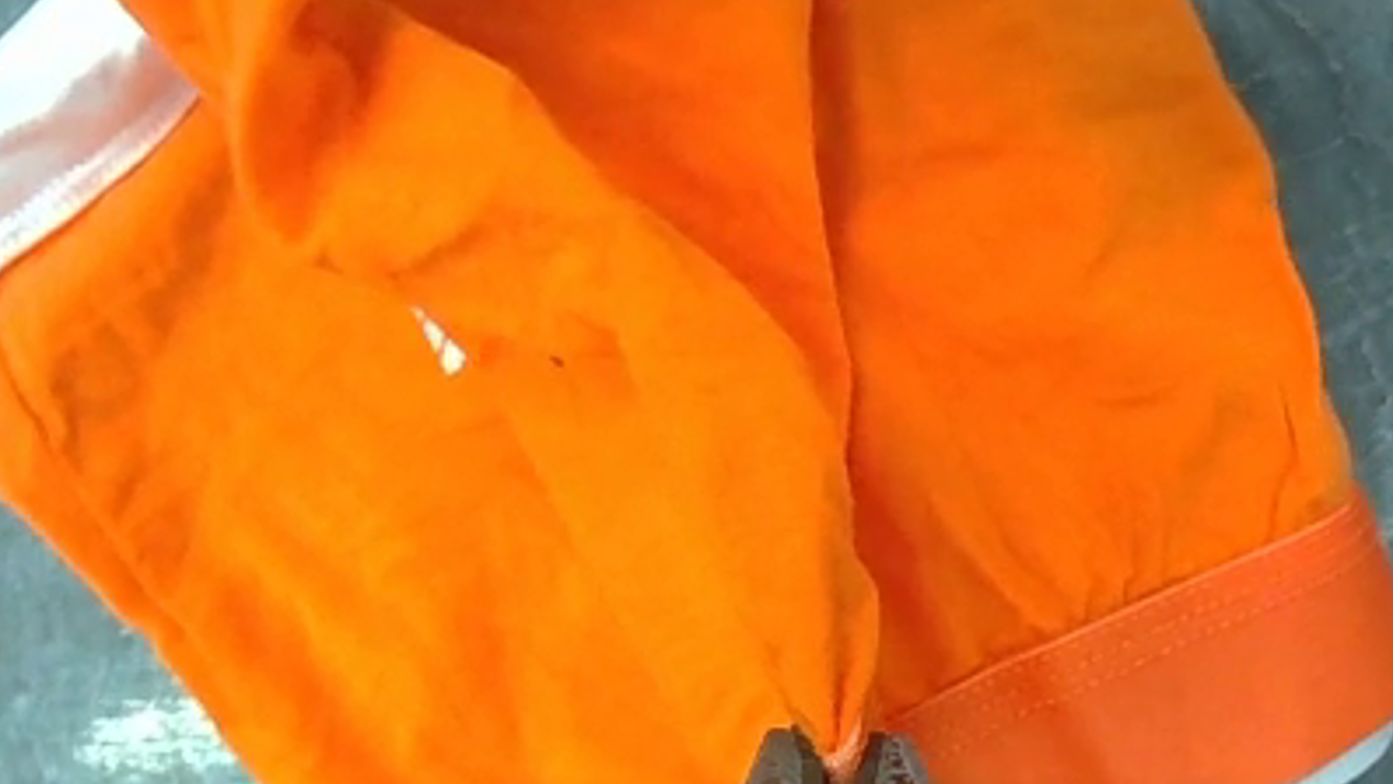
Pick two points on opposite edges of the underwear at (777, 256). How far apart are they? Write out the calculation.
True size ≈ 18.7 cm
Opposite edges: (6, 501), (1238, 111)
Apparent size = sqrt((1238 - 6)^2 + (501 - 111)^2) = 1292 px
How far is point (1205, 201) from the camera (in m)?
0.18
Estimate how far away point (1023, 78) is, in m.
0.18
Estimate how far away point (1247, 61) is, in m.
0.21
